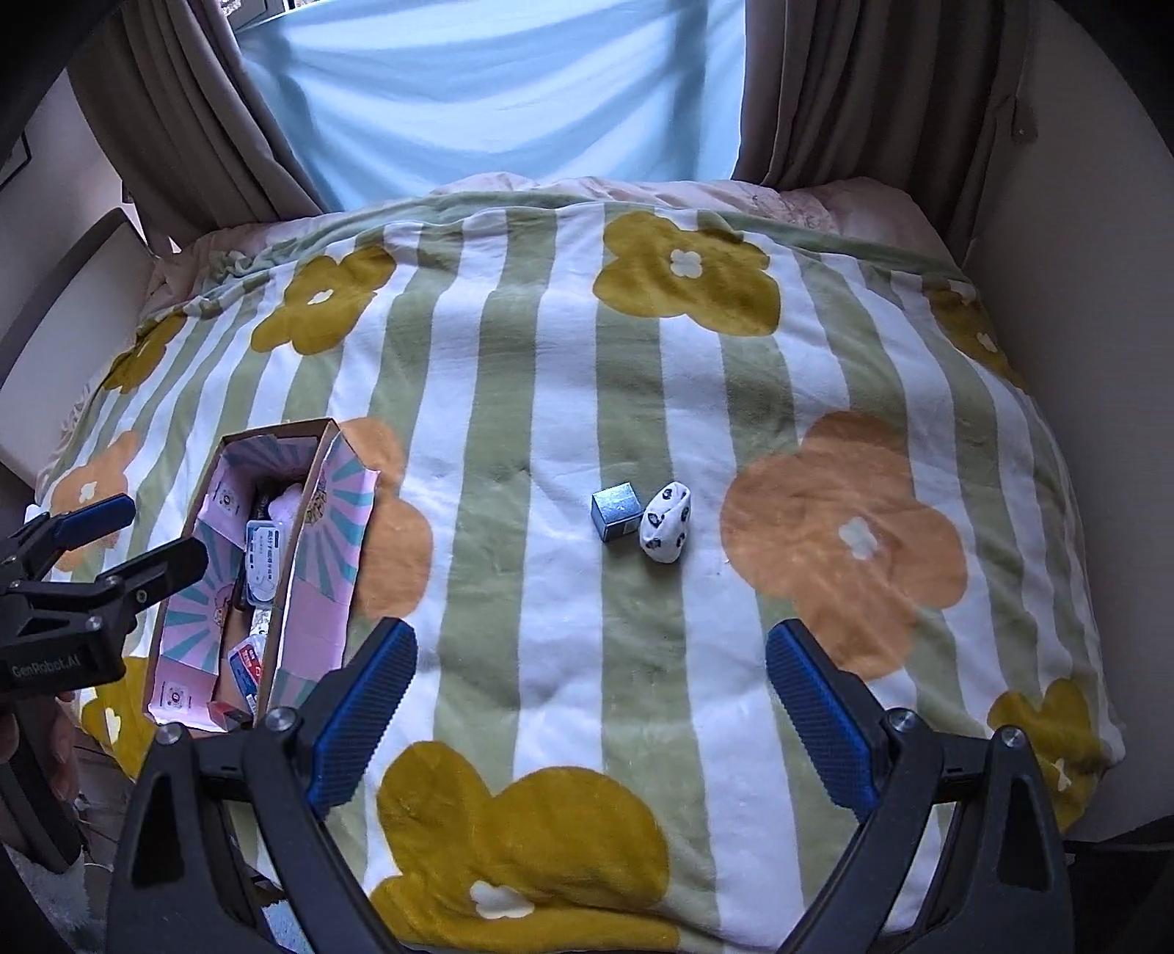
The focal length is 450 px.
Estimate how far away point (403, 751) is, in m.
0.312
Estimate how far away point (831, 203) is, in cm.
61.1
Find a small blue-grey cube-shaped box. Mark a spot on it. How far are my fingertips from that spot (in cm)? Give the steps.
Where the fingertips would meet: pixel (591, 624), depth: about 12.9 cm
Small blue-grey cube-shaped box: pixel (616, 511), depth: about 39.4 cm
Ahead = object depth - fingertip depth = 39.4 - 12.9 = 26.5 cm
Right of the fingertips: about 2.4 cm
Down from the fingertips: about -2.7 cm
Distance = sqrt(ahead^2 + right^2 + down^2) = sqrt(26.5^2 + 2.4^2 + (-2.7)^2) = 26.7 cm
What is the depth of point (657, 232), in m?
0.552
